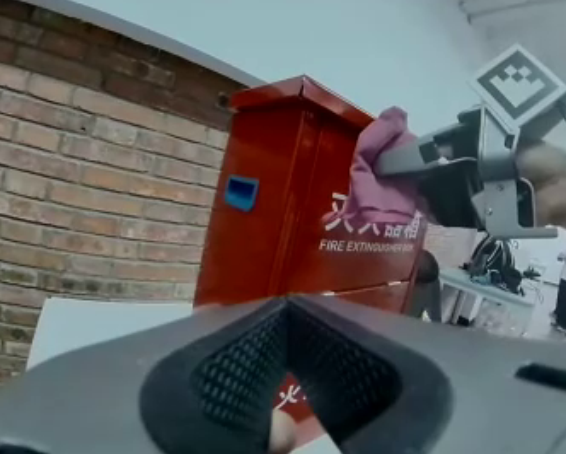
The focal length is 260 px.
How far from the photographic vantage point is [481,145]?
0.170 m

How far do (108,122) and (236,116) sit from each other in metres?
0.406

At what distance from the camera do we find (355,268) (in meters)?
0.334

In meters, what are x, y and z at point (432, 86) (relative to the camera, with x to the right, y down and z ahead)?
(0.827, -0.735, 1.148)

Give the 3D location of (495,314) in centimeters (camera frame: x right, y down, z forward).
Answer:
(276.1, 129.7, 289.3)

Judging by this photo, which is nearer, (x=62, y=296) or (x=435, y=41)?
(x=62, y=296)

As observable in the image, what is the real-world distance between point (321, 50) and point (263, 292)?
757 millimetres

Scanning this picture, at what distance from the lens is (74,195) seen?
1.739 feet

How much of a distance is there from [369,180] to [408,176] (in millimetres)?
40

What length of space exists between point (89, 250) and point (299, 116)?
0.643m

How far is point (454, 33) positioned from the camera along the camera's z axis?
123.4 centimetres

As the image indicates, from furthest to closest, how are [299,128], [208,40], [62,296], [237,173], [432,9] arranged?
1. [432,9]
2. [62,296]
3. [208,40]
4. [237,173]
5. [299,128]

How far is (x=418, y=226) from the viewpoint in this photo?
0.409m

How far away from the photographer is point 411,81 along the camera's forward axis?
101.9cm

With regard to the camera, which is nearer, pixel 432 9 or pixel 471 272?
pixel 432 9

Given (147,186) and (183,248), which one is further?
(183,248)

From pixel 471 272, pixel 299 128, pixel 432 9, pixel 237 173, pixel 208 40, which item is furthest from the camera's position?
pixel 471 272

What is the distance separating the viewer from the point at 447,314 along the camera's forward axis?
105.45 inches

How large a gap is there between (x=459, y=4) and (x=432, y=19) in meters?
0.685

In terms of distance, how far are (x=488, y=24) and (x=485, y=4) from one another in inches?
12.30

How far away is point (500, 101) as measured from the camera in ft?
0.509

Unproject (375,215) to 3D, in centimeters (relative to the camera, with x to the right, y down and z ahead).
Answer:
(9.3, -0.9, 25.3)

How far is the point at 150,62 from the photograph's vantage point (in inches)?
20.93
